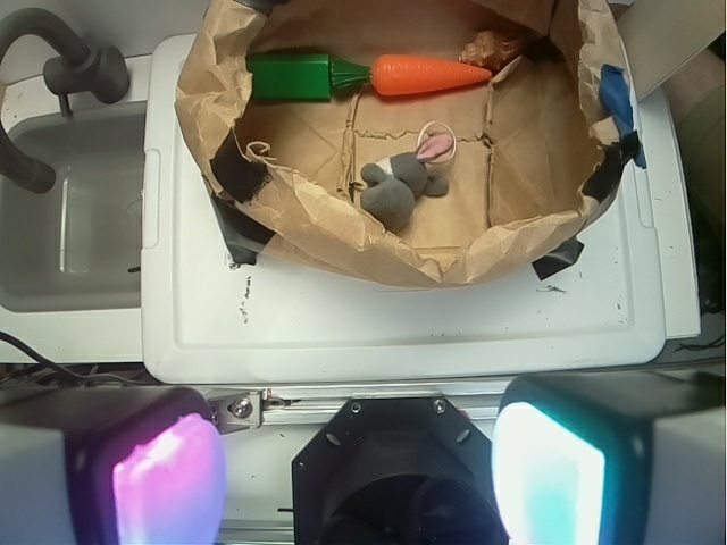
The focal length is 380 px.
Comparing the point at <66, 250> and the point at <508, 190>, the smaller distance from the camera belongs to the point at <508, 190>.
From the viewpoint of this photo, the point at <436, 323> is 28.3 centimetres away.
The z-distance from the camera to the point at <130, 362> is 30.7 centimetres.
From the viewpoint of this photo, the point at <331, 353> is 28.5 centimetres away.
In camera coordinates, the point at <403, 42> has a depth of 30.1 centimetres.
